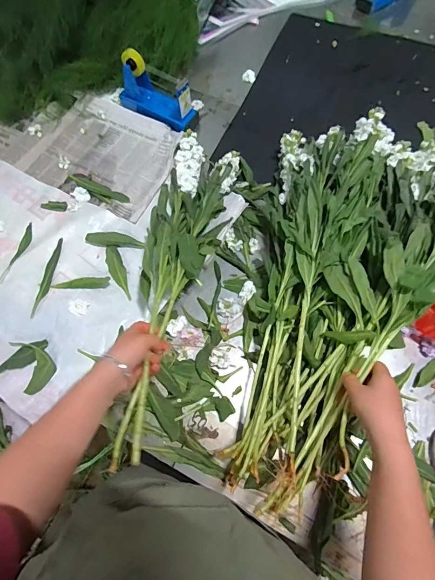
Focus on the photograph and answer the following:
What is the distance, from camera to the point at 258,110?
901 millimetres

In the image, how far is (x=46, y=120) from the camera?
2.953ft

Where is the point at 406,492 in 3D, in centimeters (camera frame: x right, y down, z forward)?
(20.5, 21.9, 38.4)

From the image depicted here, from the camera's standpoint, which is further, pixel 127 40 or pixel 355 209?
pixel 127 40

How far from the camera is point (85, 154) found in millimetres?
850

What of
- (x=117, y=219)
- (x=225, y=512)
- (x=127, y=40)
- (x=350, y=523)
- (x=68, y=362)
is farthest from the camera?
(x=127, y=40)

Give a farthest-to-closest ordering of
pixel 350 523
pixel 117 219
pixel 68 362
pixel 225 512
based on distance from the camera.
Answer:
pixel 117 219 → pixel 68 362 → pixel 350 523 → pixel 225 512

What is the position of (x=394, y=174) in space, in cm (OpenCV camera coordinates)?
(34.3, -22.3, 68.8)

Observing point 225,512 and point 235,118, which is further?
point 235,118

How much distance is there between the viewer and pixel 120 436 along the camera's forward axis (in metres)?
0.499

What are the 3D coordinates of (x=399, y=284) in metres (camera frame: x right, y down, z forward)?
(0.287, -0.008, 0.558)

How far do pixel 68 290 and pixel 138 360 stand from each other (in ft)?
0.869

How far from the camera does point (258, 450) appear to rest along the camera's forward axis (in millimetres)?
543

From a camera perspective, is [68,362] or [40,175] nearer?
[68,362]

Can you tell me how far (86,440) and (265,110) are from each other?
2.746 ft

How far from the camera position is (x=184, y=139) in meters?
0.805

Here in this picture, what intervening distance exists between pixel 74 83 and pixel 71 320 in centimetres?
63.8

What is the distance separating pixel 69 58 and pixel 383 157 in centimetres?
80.3

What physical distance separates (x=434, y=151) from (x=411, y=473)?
59.5 centimetres

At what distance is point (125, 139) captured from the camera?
86.7cm

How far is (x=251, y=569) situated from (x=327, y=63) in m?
1.076

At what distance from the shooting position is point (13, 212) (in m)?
0.785

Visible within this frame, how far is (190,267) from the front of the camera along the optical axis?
639 millimetres
